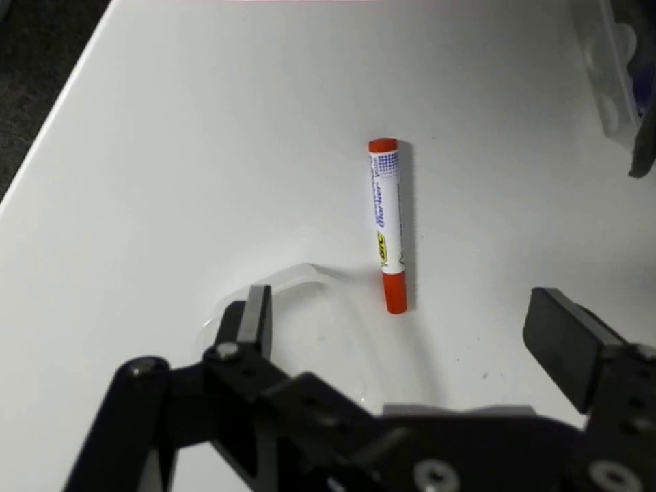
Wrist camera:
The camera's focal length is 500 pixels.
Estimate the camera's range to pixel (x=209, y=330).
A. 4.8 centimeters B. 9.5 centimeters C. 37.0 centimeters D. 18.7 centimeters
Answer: C
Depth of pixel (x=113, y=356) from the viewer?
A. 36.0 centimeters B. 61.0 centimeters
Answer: A
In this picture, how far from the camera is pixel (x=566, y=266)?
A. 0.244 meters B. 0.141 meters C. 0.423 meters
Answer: C
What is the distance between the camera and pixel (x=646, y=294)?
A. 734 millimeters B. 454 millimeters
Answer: B
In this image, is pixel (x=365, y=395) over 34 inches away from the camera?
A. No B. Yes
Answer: A
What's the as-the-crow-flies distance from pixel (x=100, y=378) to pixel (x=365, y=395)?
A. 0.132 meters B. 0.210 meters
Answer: B
